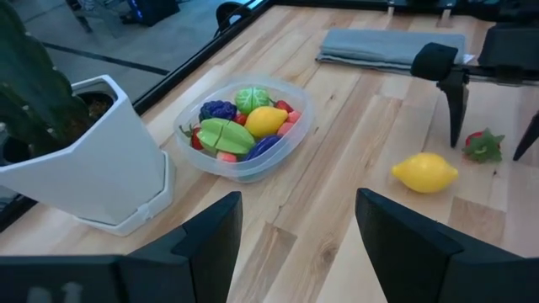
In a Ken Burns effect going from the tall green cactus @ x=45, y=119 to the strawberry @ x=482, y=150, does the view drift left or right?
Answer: right
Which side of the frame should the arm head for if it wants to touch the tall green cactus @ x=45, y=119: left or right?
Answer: left
